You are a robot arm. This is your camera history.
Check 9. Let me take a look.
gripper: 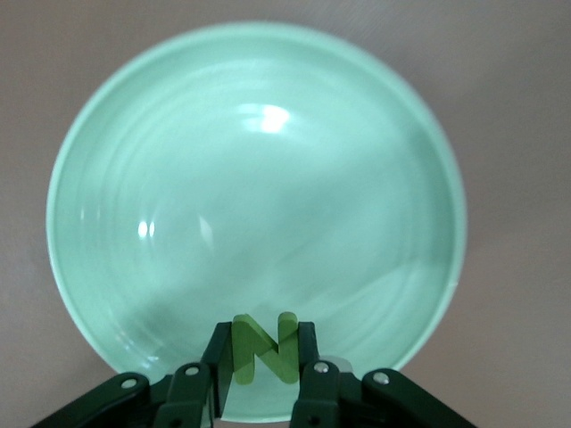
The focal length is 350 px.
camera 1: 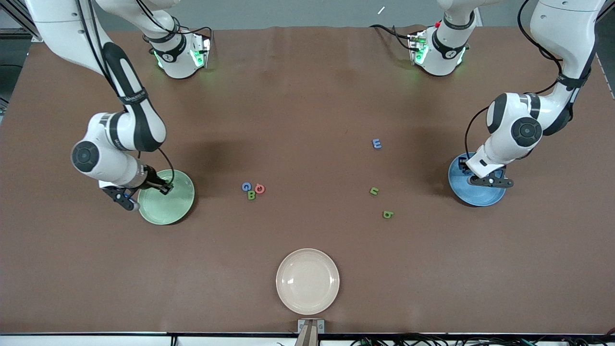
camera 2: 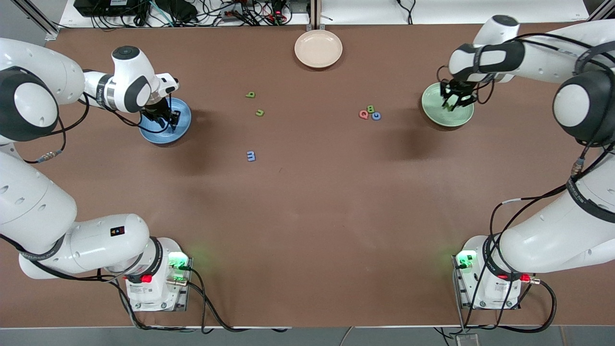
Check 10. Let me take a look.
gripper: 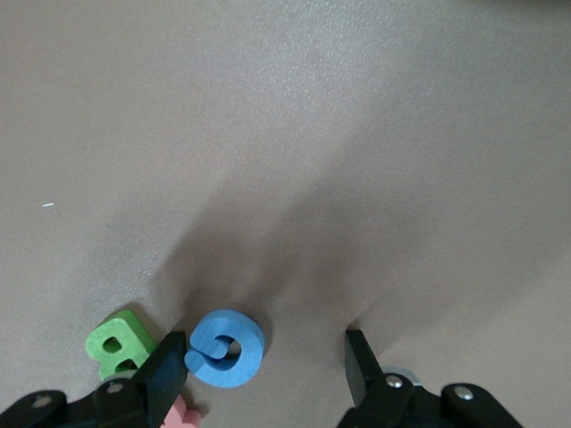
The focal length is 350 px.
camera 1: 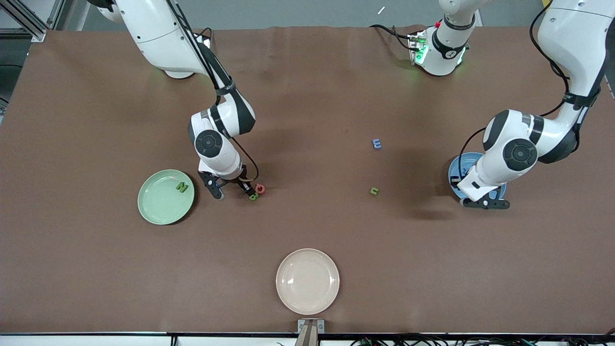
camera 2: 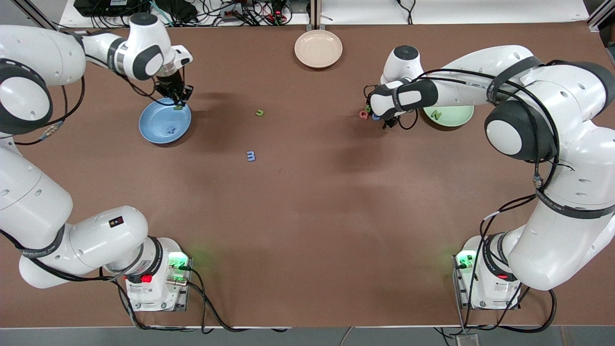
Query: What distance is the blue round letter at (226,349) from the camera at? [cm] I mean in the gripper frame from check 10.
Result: The blue round letter at (226,349) sits about 14 cm away.
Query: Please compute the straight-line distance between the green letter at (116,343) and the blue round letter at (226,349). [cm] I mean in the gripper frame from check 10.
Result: I'd say 5 cm.
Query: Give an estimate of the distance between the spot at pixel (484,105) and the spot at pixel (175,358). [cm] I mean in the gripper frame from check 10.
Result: I'd say 16 cm.
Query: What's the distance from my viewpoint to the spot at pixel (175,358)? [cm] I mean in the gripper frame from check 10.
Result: The spot at pixel (175,358) sits about 14 cm away.
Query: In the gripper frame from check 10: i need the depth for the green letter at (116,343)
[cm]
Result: 15 cm from the camera.
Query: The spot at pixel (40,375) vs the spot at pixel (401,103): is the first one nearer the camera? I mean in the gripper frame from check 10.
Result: No.
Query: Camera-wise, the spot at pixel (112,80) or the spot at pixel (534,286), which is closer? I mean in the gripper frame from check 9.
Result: Should be the spot at pixel (112,80).
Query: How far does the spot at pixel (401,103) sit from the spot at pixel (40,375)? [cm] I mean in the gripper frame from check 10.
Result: Close to 19 cm.
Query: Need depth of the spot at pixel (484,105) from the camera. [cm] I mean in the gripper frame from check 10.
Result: 13 cm.
